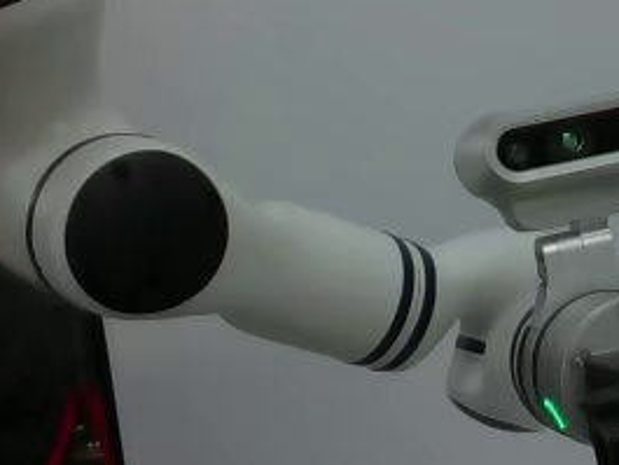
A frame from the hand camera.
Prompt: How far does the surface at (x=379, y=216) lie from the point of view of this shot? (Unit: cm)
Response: 87.8 centimeters

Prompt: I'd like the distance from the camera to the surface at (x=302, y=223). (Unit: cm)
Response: 61.1 centimeters

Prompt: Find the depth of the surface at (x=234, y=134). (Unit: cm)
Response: 88.5 centimeters

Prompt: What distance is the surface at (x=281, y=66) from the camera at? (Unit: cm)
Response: 87.7 centimeters

